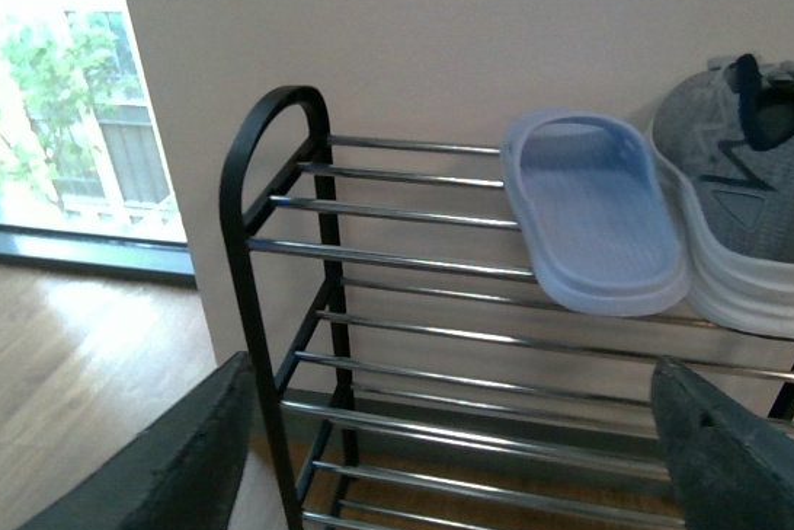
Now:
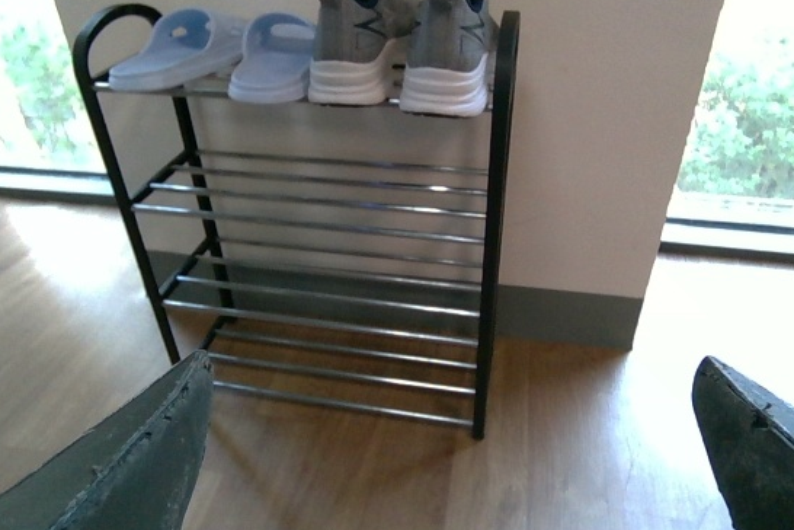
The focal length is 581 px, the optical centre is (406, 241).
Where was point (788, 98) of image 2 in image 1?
hidden
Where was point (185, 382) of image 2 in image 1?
on the gripper
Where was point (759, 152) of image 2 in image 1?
hidden
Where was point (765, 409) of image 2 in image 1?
on the gripper
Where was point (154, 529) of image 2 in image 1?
on the gripper
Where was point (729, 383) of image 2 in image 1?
on the gripper
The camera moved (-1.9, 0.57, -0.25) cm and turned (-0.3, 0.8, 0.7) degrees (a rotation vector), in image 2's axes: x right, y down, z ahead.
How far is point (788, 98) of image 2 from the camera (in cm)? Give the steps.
In image 1: hidden, so can't triangulate
Estimated depth ≈ 111.7 cm
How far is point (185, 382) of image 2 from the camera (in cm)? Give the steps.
In image 1: it moves with the camera, so can't triangulate
Estimated depth ≈ 8.7 cm
